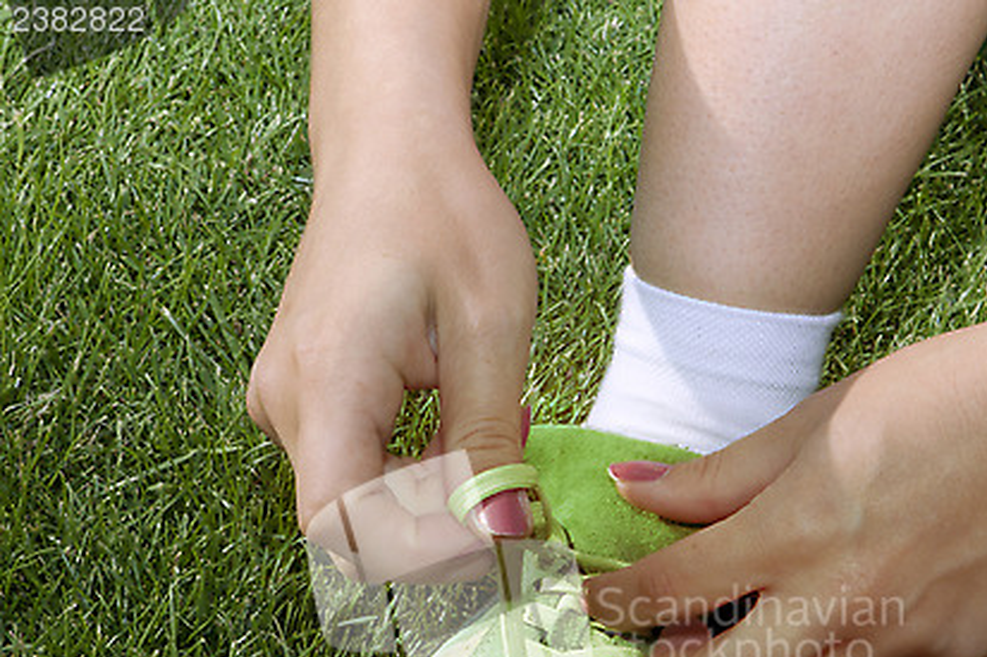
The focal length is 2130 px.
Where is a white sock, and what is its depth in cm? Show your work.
Pixel: (703, 369)
Endpoints: (603, 381), (823, 354)
Span in pixels = √((823 - 603)² + (381 - 354)²) = 222 px
Physical span ≈ 7.0 cm
Distance = focal length · physical span / span in pixels = 2130 · 7.0 / 222 = 67.2 cm
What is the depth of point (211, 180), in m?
0.796
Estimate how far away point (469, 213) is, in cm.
58.7
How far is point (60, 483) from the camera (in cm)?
69.1
